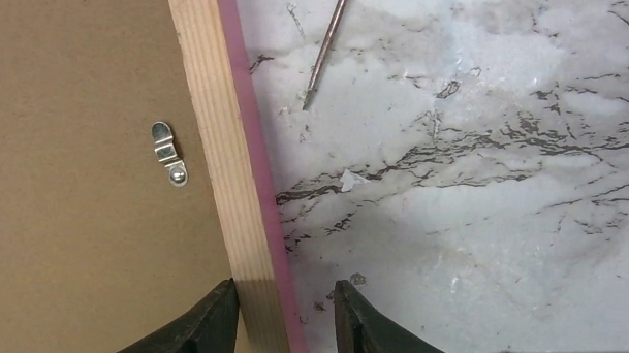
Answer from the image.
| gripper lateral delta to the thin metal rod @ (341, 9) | 1.9 centimetres to the right |
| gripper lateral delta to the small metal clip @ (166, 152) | 4.5 centimetres to the left |
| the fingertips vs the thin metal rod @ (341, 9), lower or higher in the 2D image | lower |
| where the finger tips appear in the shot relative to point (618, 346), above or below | above |
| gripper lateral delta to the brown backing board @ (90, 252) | 8.5 centimetres to the left |
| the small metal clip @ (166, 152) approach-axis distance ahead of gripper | 4.2 centimetres |
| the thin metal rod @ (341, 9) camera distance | 13.1 centimetres |
